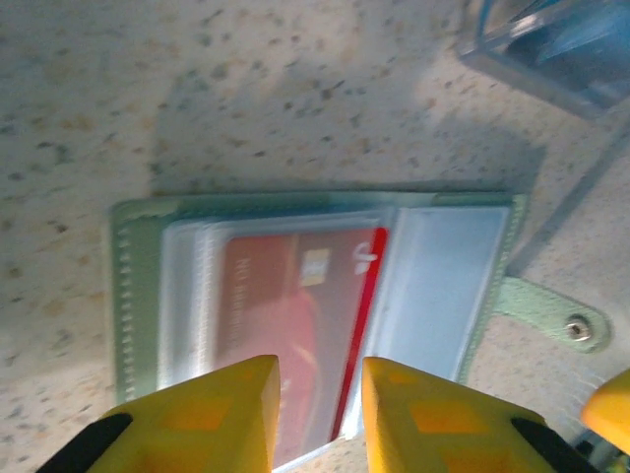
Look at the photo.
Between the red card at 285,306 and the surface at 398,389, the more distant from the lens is the red card at 285,306.
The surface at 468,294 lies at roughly 0.162 m from the camera.
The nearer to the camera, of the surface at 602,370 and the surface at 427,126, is the surface at 427,126.
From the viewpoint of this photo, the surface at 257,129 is 0.095 m away.
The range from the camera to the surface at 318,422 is 0.133 m.
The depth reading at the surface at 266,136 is 0.097 m.
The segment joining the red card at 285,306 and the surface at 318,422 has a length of 0.054 m.
